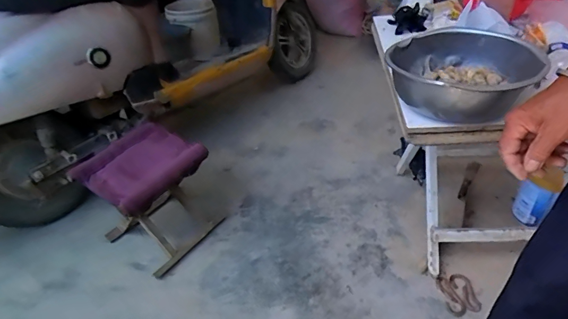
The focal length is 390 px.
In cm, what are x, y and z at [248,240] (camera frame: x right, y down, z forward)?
(-10.6, 24.2, 114.8)

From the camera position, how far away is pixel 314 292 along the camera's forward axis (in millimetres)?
1021

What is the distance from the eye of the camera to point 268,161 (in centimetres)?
142.8

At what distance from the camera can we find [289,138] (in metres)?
1.543

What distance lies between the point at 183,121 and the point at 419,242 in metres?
1.018

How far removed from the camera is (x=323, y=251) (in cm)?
111.0

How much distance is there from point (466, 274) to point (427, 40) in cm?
62.0

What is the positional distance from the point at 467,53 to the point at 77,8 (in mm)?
1044

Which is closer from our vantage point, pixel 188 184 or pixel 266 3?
pixel 188 184

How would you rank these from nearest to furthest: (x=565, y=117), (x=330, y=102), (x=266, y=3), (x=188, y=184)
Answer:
(x=565, y=117)
(x=188, y=184)
(x=266, y=3)
(x=330, y=102)

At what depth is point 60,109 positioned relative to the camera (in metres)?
1.170

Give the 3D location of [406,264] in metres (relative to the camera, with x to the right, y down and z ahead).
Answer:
(0.335, 0.287, 1.058)

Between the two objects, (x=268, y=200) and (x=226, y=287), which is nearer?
(x=226, y=287)

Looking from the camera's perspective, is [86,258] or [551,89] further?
[86,258]

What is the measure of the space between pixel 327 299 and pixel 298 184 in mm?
435

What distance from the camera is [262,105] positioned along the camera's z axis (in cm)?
165.4

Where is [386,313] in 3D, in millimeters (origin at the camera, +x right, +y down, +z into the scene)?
(252, 379, 947)

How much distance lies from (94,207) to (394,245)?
1.001 meters

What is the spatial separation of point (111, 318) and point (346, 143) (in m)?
0.969

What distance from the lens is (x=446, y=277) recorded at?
1.006m

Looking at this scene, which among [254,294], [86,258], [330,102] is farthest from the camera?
[330,102]

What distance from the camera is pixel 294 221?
120.7 cm

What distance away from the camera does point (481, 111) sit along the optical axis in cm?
62.0
